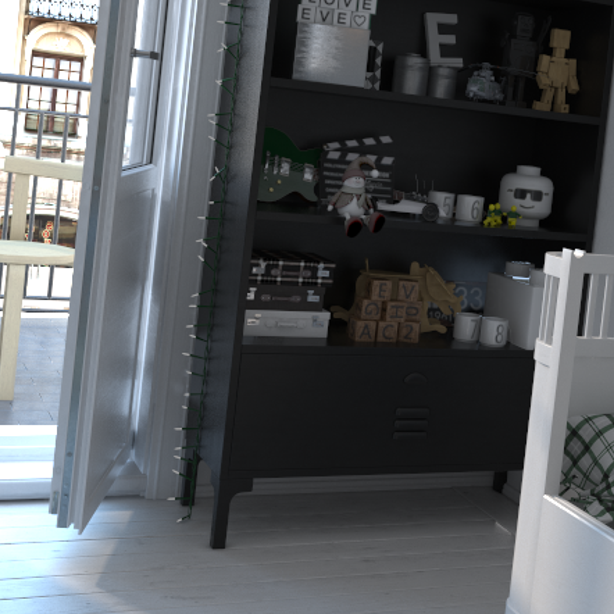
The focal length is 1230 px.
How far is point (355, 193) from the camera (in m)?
2.810
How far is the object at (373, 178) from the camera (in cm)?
314.1
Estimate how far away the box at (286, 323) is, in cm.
299.4
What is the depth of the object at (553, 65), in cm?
323.7
